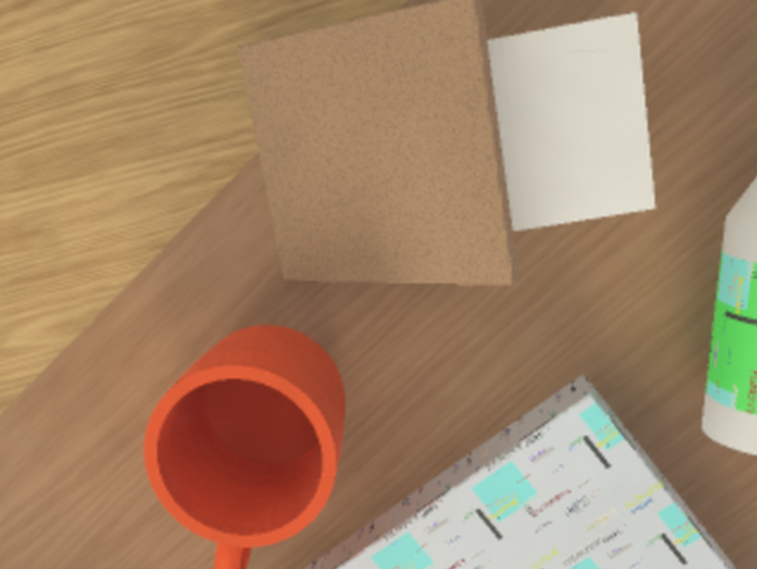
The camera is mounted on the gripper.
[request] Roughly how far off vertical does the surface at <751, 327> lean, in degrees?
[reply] 44
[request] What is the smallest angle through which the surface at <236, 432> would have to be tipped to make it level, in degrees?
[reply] 1
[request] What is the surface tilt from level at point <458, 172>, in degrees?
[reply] 38
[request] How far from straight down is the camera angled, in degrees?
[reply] 13
